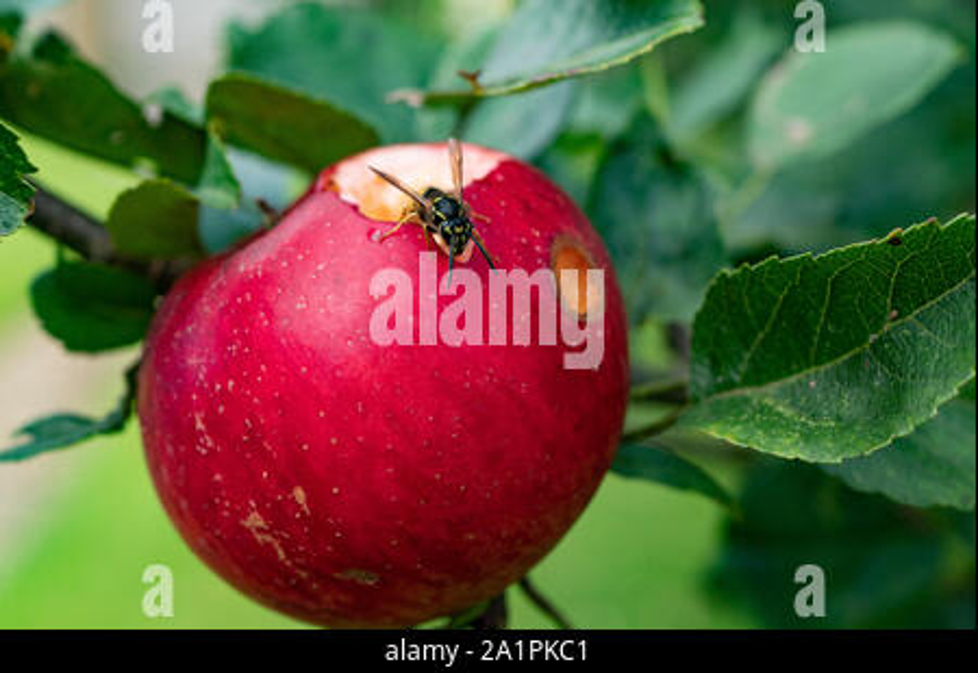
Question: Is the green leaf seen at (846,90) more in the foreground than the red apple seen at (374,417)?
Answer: No

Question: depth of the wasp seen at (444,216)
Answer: Depth: 19.4 cm.

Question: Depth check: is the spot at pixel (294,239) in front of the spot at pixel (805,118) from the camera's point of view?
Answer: Yes

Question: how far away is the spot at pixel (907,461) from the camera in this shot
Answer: 23.7 cm from the camera.

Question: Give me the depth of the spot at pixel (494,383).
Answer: The spot at pixel (494,383) sits about 19.5 cm away.

